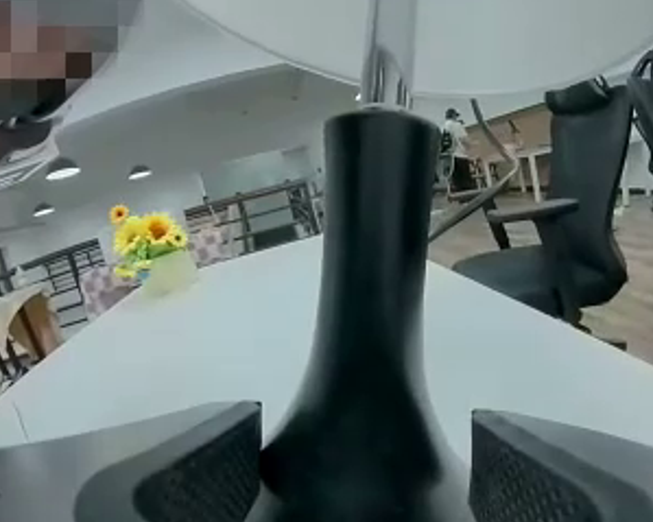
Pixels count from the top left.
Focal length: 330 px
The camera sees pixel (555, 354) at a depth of 17.8 cm.
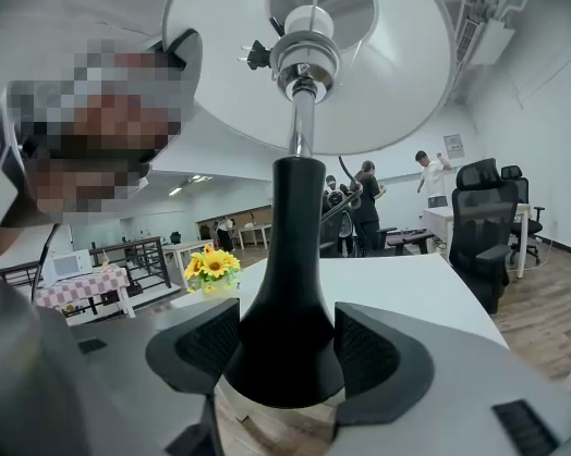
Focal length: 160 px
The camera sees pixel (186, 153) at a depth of 284.3 cm.
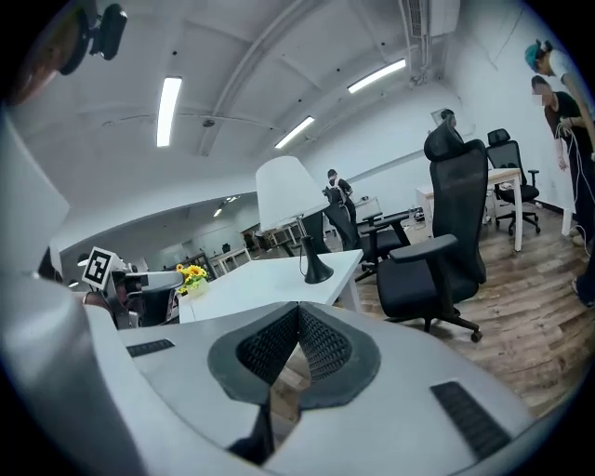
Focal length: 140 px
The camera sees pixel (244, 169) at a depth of 383.3 cm.
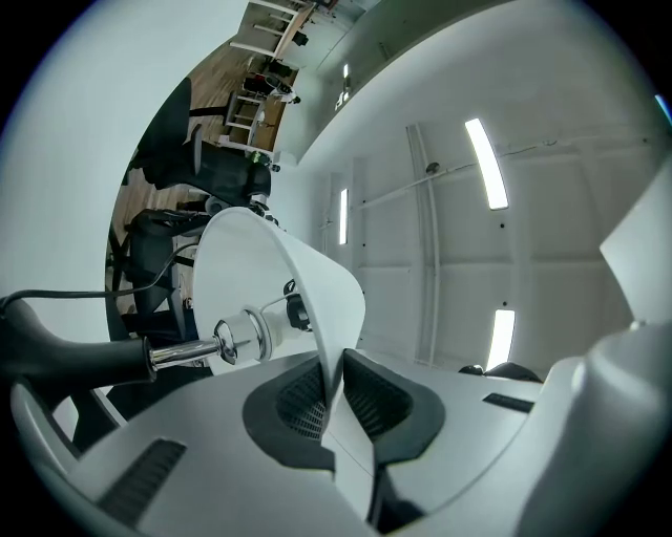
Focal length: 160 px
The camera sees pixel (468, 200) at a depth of 185.4 cm.
